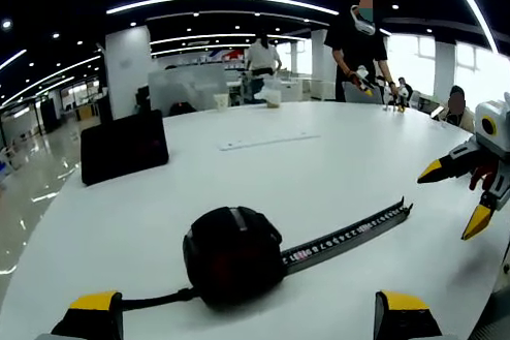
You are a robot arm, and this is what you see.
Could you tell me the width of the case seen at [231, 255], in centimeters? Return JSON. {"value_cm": 8.1}
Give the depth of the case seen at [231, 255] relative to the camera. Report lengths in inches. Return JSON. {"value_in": 6.3}
